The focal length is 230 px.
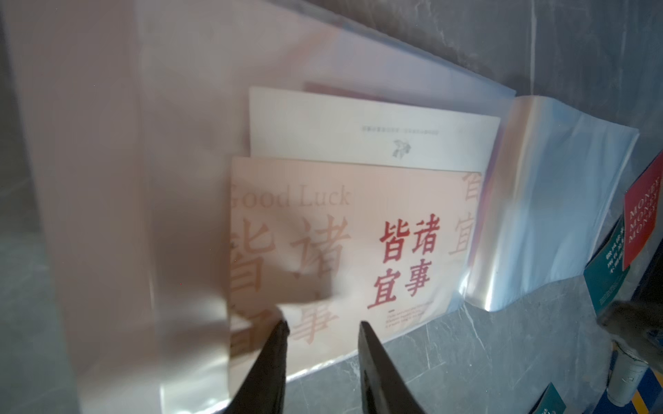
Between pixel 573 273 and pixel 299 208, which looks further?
pixel 573 273

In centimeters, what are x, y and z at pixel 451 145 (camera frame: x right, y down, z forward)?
(6.7, -2.9, 12.1)

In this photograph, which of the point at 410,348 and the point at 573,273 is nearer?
the point at 410,348

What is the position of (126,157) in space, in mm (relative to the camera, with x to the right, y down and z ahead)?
(-78, -17, 91)

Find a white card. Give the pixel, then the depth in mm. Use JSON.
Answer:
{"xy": [372, 129], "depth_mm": 99}

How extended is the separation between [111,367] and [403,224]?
6.02 inches

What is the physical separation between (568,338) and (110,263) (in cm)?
52.1

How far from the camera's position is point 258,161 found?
0.280 feet

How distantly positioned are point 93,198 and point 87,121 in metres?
0.027

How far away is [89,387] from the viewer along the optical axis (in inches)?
4.21

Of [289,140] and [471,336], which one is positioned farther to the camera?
[471,336]

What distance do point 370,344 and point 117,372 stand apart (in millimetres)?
122

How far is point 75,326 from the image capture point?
9.9 centimetres

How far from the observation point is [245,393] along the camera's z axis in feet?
0.203

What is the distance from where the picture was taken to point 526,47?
6.31 inches

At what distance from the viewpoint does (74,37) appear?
0.257 ft

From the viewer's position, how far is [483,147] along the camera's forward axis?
136mm

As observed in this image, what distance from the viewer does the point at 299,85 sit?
0.311 feet
